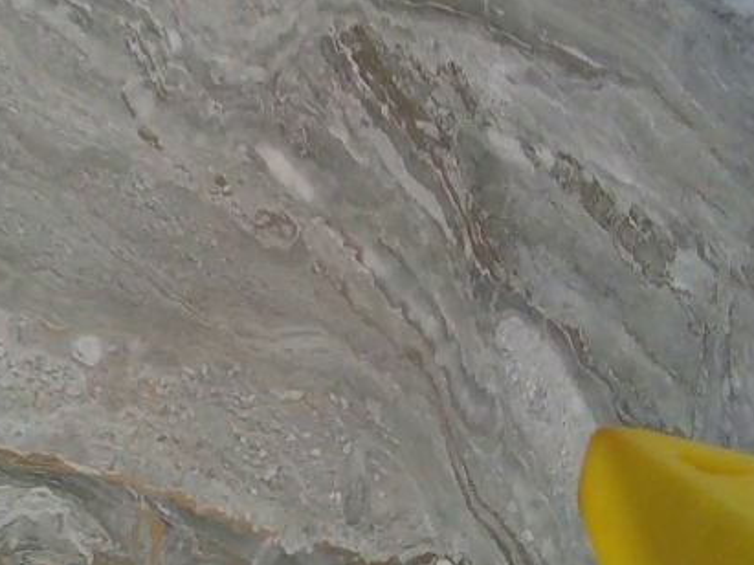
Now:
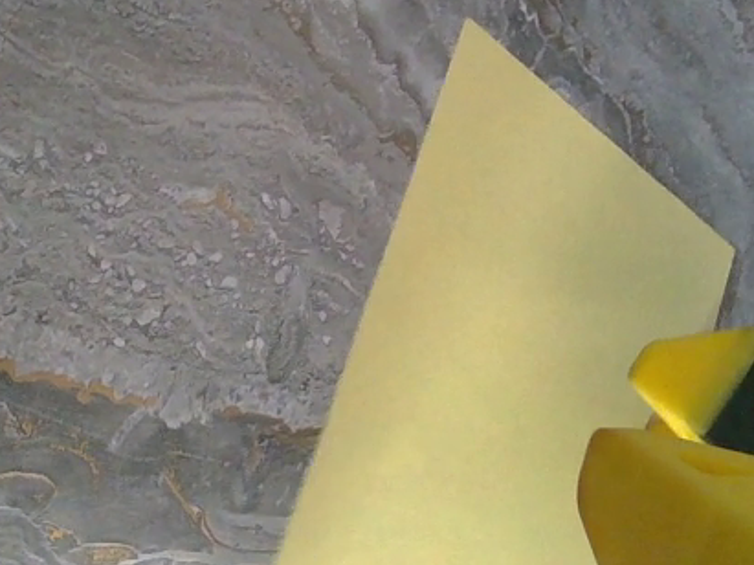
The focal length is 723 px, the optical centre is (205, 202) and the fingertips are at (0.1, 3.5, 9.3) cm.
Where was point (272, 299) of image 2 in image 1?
[343, 465]
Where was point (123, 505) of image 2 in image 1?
out of view
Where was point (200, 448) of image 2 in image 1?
out of view
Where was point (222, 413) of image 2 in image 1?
[320, 545]
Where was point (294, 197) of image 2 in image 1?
[349, 395]
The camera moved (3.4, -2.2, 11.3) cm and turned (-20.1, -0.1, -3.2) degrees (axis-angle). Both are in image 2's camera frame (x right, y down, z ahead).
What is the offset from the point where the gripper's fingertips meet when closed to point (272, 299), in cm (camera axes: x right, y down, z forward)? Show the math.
Same point in image 1: (343, 465)
Lens distortion: small
Without the rotation = (343, 465) rotated by (20.1, 0.1, 3.2) degrees = (329, 208)
Parallax in y = 208 − 299 = -91 px
Pixels from centre = 208 − 202 = 6 px
Depth = (focal length × move down − pixels from centre × move ahead) / parallax = (723 × (-2.2) − 6 × 11.3) / (-91) = (-1590.6 − 67.8) / (-91) = -1658.4 / (-91) = 18.2 cm
Right of the camera = (x − centre x) × depth / focal length = (272 − 205) × 18.2 / 723 = 1.7 cm
Down from the camera = (y − centre y) × depth / focal length = (299 − 202) × 18.2 / 723 = 2.4 cm
From the fingertips = (right, down, depth) − fingertips = (1.7, 2.4, 18.2) − (0.1, 3.5, 9.3) = (1.6, -1.1, 8.9) cm
Is that point where the fingertips would close? no
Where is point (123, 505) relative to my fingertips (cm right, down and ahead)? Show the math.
Same point in image 1: out of view, so can't triangulate
Depth ≈ 16.6 cm
Right of the camera = (x − centre x) × depth / focal length = (123 − 205) × 16.6 / 723 = -1.9 cm
Down from the camera = (y − centre y) × depth / focal length = (505 − 202) × 16.6 / 723 = 7.0 cm
From the fingertips = (right, down, depth) − fingertips = (-1.9, 7.0, 16.6) − (0.1, 3.5, 9.3) = (-2.0, 3.5, 7.3) cm
Is that point where the fingertips would close? no
